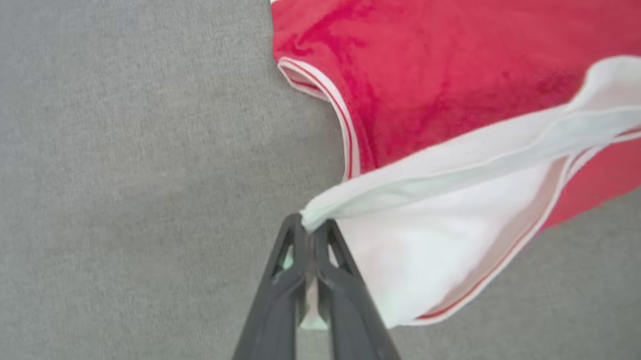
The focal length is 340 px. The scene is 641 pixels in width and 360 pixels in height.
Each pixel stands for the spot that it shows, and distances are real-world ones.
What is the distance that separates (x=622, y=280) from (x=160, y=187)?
323mm

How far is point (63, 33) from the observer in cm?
28.0

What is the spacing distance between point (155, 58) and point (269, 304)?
0.859ft

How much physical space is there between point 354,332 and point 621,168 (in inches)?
9.61

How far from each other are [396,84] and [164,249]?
19.6 cm

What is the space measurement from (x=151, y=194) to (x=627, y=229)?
0.328 m

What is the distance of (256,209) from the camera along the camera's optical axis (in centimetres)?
23.2

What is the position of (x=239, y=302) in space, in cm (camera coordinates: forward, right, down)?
(22.2, -5.3, 8.1)

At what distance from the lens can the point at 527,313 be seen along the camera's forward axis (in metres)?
0.220

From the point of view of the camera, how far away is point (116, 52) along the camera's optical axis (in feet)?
0.884

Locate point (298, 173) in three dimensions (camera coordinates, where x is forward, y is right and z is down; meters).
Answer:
(0.234, -0.015, -0.004)

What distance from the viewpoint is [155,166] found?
0.801ft

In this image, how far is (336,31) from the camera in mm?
236

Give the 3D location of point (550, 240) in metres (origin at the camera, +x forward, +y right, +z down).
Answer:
(0.221, 0.152, 0.040)

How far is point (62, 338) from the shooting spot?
0.226 meters

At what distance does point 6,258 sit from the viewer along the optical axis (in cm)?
24.1

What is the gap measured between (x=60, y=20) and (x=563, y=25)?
0.407m

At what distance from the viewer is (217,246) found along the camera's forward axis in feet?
0.751
